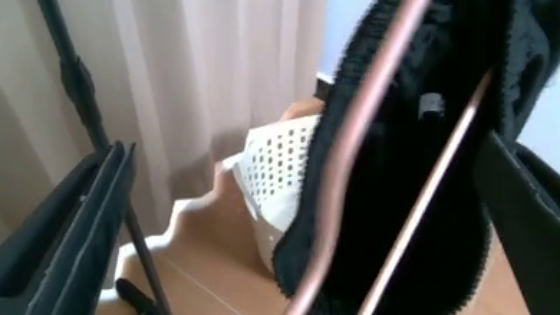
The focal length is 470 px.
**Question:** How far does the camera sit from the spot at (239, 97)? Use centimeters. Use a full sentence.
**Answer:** The z-distance from the camera to the spot at (239, 97) is 121.8 cm.

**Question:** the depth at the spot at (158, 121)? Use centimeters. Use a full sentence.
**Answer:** From where the picture was taken, the spot at (158, 121) is about 103.9 cm away.

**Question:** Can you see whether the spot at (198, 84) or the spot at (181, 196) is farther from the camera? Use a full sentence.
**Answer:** For the spot at (198, 84) versus the spot at (181, 196), the deeper object is the spot at (181, 196).

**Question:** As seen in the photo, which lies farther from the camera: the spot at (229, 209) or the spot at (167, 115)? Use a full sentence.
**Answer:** In terms of distance to the camera, between the spot at (229, 209) and the spot at (167, 115) the larger belongs to the spot at (229, 209).

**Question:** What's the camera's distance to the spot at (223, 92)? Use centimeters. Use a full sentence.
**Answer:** The distance between the lens and the spot at (223, 92) is 115.5 cm.

